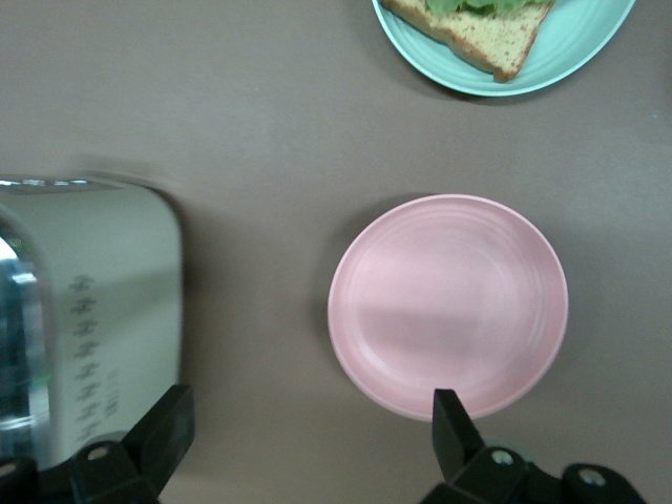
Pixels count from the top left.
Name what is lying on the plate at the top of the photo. Bread with a leafy green topping
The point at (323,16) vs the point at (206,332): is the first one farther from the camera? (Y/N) N.
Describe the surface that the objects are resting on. They rest on a smooth, plain grey-brown surface.
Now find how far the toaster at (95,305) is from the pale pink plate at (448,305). Roughly 0.272 meters.
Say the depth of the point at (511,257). Roughly 0.349 meters.
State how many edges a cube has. Twelve edges
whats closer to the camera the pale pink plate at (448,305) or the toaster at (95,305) The toaster.
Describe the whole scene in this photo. An empty pink plate sits on a plain grey-brown surface, with part of a turquoise plate holding bread and something leafy green at the top. On the left is part of a pale, rounded appliance with dark markings and a shiny panel. The black fingers of a gripper reach in from the bottom edge.
